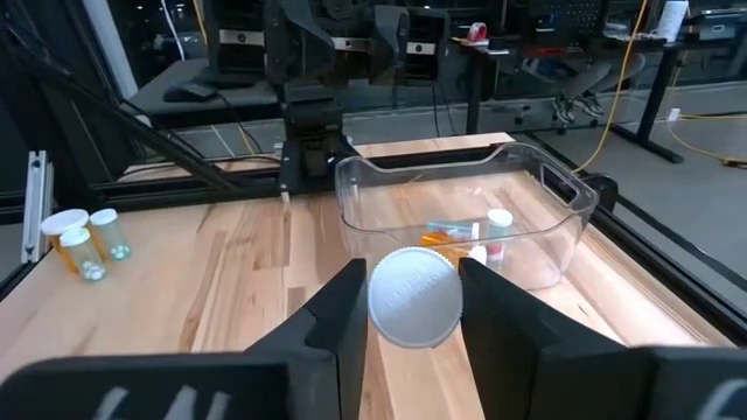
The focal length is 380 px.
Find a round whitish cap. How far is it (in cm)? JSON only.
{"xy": [416, 284], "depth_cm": 9.3}
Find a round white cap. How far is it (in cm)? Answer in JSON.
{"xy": [76, 235], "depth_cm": 40.7}
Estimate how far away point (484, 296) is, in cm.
8.1
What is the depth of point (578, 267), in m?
0.425
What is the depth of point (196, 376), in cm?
3.5
